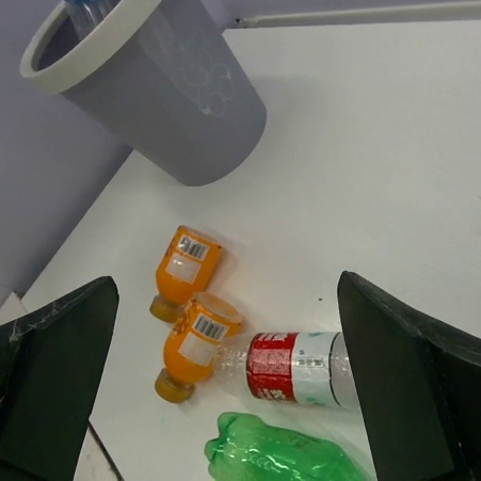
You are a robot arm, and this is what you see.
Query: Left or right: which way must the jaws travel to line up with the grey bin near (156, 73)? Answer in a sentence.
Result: To line up with the grey bin, the gripper must shift left.
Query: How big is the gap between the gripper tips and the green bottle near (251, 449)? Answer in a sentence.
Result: From the fingertips, the distance to the green bottle comes to 256 millimeters.
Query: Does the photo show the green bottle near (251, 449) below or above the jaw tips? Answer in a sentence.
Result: The green bottle near (251, 449) appears below the jaw tips in the photo.
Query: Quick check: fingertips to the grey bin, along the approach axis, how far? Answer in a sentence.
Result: In the pointing direction, the distance still to close between the jaws and the grey bin is 373 millimeters.
